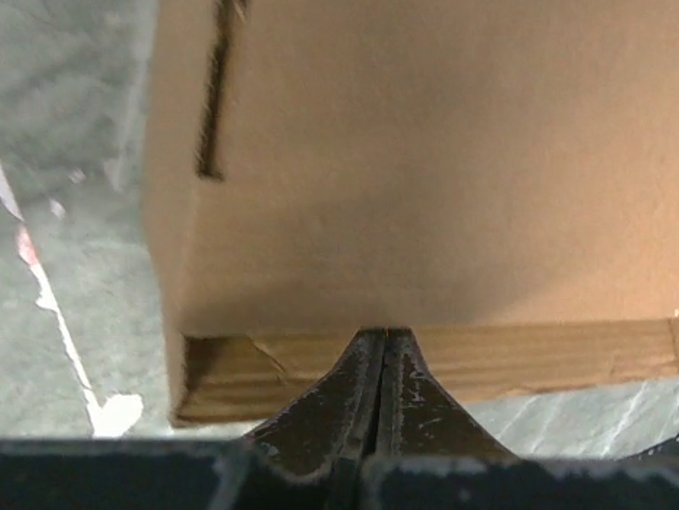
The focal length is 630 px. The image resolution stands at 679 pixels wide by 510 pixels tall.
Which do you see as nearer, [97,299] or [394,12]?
[394,12]

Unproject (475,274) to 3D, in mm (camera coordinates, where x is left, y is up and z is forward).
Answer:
(-30, -4, 133)

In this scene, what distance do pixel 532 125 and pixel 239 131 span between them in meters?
0.056

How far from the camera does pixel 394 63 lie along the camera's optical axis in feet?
0.342

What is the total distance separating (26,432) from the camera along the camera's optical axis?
17.8 centimetres

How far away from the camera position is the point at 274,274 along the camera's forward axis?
0.382ft

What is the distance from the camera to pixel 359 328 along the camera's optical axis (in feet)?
0.425

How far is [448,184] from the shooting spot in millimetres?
119

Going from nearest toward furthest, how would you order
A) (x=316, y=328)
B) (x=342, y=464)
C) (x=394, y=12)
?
(x=342, y=464) < (x=394, y=12) < (x=316, y=328)

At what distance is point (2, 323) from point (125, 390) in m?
0.037

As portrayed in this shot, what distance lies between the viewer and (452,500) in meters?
0.032

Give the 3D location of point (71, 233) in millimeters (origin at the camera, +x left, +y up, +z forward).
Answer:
(62, 5, 155)

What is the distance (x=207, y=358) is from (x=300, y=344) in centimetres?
2.0

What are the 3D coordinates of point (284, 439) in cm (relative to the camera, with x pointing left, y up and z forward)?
(0.7, -2.3, 8.0)

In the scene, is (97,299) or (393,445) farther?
(97,299)

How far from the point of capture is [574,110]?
4.75 inches

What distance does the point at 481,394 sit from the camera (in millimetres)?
171

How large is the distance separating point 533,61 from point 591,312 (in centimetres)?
7.0

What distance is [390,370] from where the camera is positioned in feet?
0.353

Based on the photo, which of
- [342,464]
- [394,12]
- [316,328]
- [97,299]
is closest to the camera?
[342,464]

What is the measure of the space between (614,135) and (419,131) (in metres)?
0.047

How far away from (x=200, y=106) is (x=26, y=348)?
0.097m

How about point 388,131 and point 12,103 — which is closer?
point 388,131
